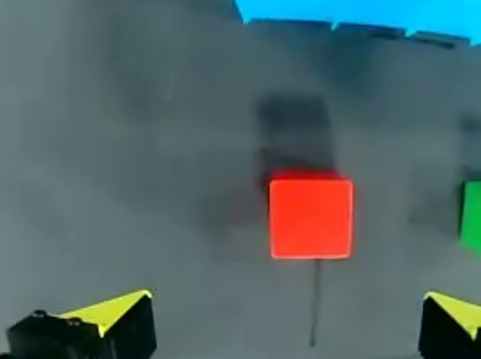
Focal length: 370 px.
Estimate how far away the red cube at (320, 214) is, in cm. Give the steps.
Physical size ≈ 2.9 cm
Edge pixels: (270, 214), (351, 214)
Size in pixels = 351 - 270 = 81 px
Depth = focal length * physical size / size in pixels = 370 * 2.9 / 81 = 13.2 cm
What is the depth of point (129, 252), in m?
0.157
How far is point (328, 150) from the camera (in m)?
0.157
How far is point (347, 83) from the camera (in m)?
0.154
